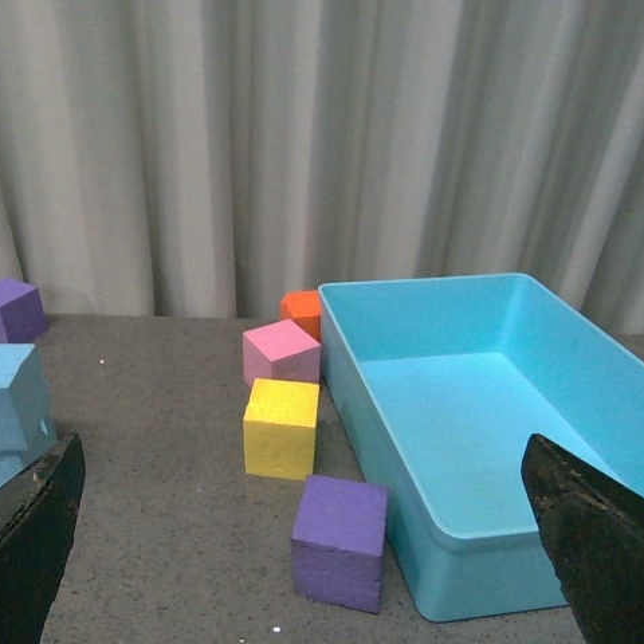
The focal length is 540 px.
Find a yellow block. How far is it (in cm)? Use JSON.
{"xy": [279, 423], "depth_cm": 42.7}
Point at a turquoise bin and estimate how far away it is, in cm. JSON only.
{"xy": [446, 369], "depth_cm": 60.6}
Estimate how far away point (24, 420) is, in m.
0.413
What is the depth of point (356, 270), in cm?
74.3
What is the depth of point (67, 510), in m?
0.091
